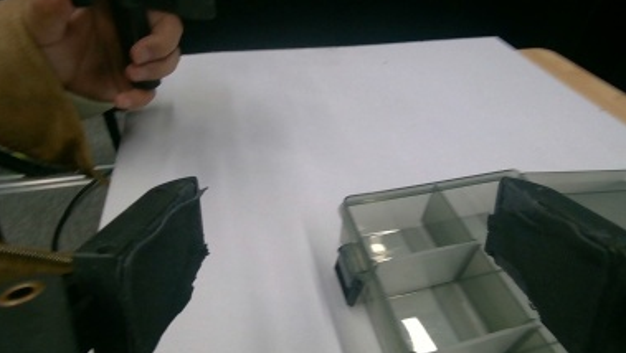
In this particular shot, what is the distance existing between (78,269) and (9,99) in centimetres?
26.7

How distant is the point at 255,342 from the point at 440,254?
0.112 m

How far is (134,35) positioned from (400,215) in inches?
9.28

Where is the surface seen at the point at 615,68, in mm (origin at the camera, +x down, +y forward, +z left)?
(-362, 1176, -1011)

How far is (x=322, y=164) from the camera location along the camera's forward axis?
307 millimetres

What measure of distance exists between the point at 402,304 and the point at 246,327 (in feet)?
0.299

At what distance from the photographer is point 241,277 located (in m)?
0.224

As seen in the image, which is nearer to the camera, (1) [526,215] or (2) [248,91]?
(1) [526,215]

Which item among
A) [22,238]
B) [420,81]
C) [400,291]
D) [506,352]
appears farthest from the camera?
[22,238]

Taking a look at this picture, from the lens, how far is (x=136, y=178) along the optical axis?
28.5 cm

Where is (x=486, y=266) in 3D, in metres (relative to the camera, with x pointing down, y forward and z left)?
(0.049, 0.195, -0.095)

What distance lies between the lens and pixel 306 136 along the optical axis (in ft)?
1.099

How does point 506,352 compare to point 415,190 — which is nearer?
point 506,352

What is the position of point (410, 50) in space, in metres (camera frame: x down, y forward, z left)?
(-0.172, 0.484, -0.133)

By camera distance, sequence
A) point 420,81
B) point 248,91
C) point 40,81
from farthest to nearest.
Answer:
point 420,81
point 248,91
point 40,81

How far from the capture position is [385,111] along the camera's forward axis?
1.219 ft

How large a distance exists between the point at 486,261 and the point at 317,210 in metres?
0.119

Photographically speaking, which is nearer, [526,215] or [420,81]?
[526,215]

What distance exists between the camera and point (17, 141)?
271 millimetres

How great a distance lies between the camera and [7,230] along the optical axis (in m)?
0.969

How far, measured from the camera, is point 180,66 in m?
0.422

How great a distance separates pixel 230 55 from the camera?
448 millimetres
